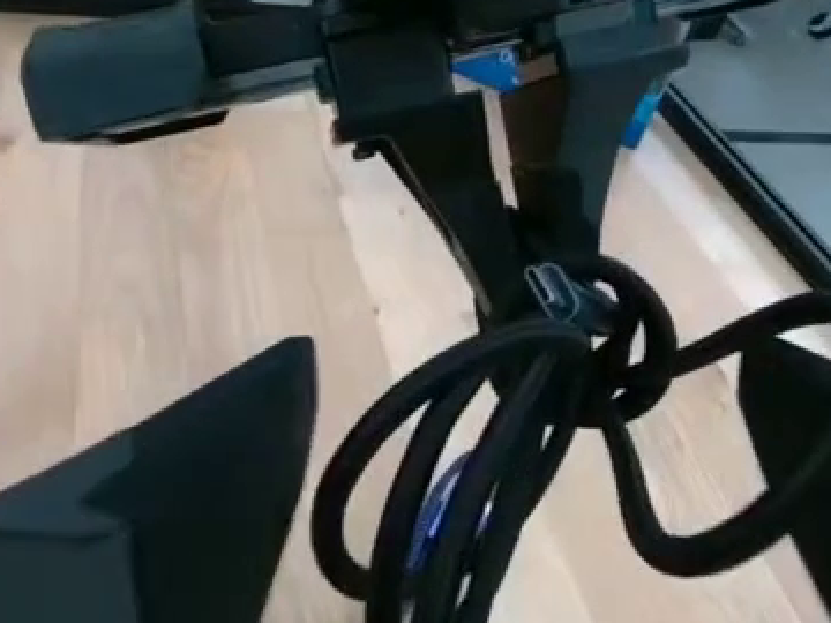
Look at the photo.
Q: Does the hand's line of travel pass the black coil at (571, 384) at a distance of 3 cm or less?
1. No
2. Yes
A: 2
